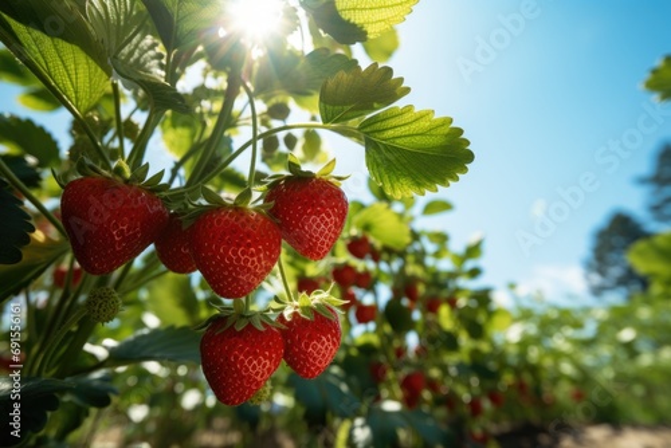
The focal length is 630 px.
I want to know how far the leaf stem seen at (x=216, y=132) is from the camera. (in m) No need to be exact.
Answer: Maybe 0.23 metres.
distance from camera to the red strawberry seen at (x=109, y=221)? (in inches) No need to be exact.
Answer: It's about 8 inches away.
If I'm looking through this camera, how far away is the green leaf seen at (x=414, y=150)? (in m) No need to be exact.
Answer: Close to 0.22 metres.
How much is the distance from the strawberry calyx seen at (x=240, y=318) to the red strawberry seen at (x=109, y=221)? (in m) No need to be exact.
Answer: I get 0.06 metres.
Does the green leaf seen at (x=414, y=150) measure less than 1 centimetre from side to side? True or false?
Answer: False
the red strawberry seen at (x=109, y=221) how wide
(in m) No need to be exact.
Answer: Around 0.03 metres across.
